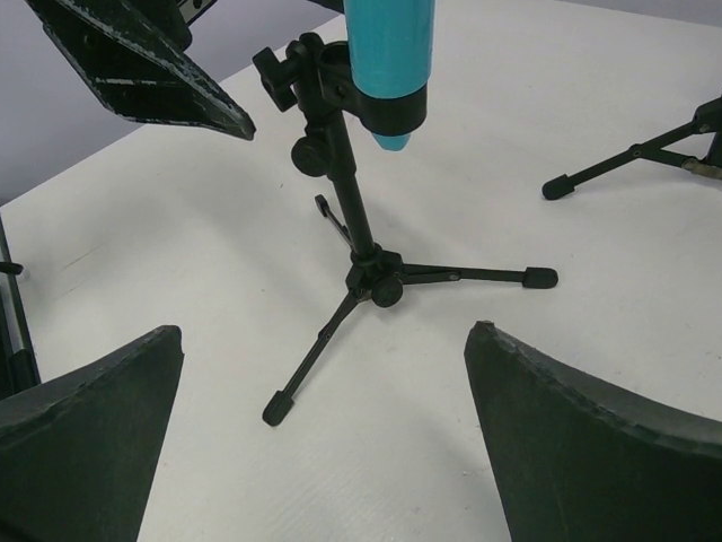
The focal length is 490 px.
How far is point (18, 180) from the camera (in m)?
0.66
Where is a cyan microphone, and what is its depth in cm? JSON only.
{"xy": [399, 38], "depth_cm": 17.1}
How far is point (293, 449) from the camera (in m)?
0.30
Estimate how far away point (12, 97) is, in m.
0.60
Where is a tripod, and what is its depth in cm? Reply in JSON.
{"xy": [306, 81], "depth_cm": 22.5}
